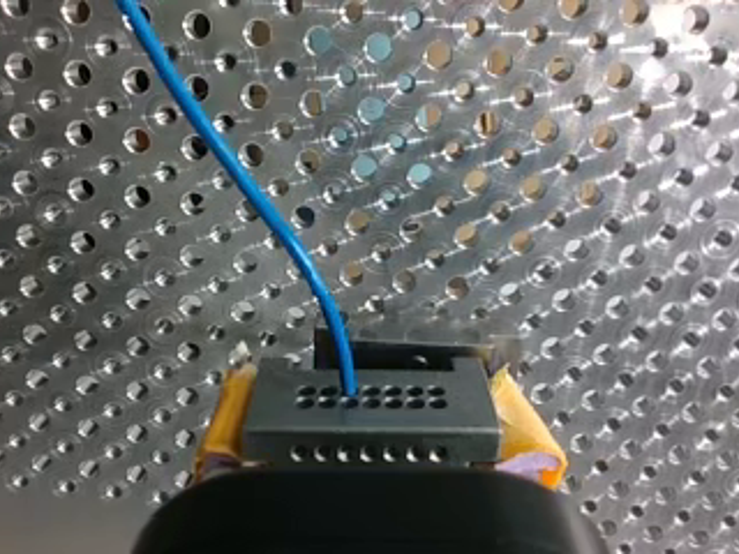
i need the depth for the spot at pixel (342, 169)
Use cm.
24.9 centimeters.
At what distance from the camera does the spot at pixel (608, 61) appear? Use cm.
23.5 centimeters.
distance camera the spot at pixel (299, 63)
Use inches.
9.3 inches.
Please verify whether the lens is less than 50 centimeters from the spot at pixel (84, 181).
Yes.
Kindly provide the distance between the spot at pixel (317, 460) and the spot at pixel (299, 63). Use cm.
16.2 centimeters.
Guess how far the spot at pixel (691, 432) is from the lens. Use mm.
280 millimeters.
